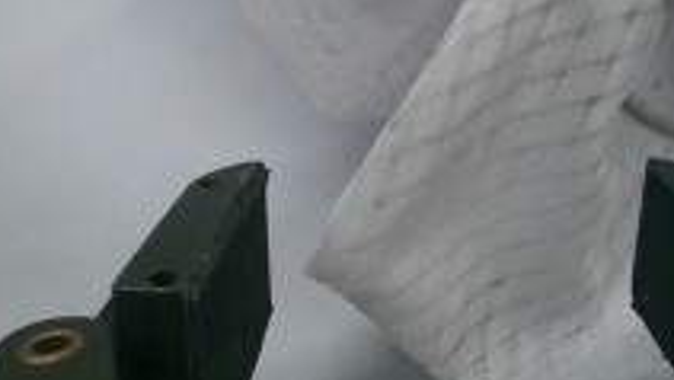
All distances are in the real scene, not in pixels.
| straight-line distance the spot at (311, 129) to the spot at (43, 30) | 92 millimeters |
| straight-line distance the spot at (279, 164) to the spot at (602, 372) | 81 millimeters |
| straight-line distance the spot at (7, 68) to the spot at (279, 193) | 94 millimeters |
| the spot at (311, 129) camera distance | 164 millimeters |
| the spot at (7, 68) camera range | 196 millimeters |
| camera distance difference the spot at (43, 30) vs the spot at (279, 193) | 47 millimeters |
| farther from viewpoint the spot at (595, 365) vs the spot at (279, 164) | the spot at (279, 164) |
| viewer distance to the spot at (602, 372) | 118 millimeters |
